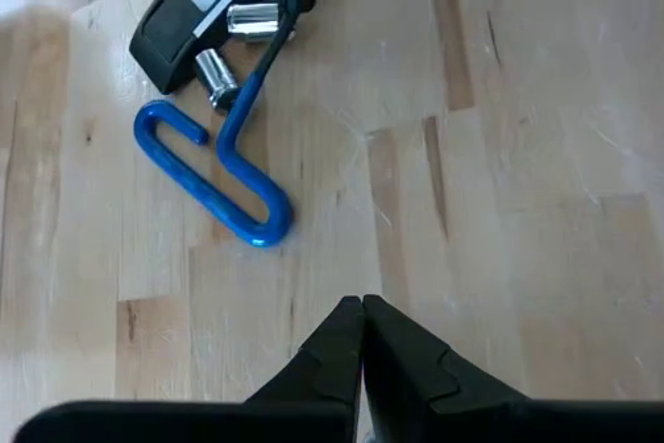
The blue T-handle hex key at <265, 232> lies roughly 78 millimetres from the fingertips.
